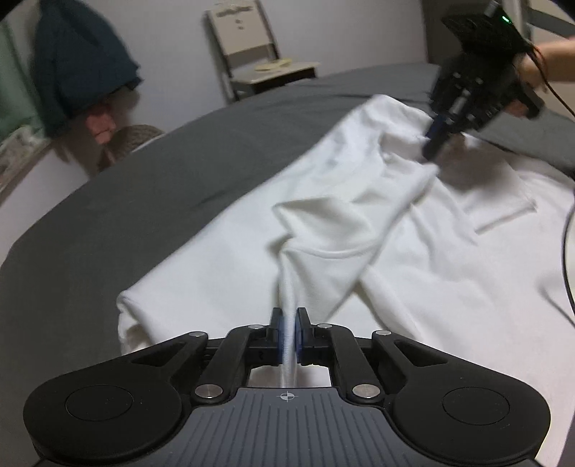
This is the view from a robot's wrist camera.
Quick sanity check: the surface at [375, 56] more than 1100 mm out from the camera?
yes

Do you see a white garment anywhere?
yes

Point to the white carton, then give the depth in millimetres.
I don't see a white carton.

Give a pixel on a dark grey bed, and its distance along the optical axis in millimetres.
[143, 200], 348 mm

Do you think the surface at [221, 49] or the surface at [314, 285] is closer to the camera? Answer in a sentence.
Between the surface at [314, 285] and the surface at [221, 49], the nearer to the camera turns out to be the surface at [314, 285].

